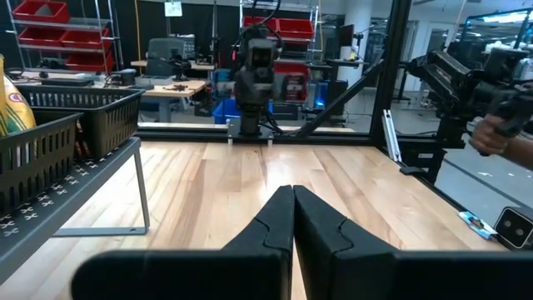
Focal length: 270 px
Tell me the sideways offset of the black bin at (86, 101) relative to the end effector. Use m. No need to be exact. For the black bin at (86, 101): 0.24 m left.
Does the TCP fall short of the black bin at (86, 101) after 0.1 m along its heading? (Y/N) Y.
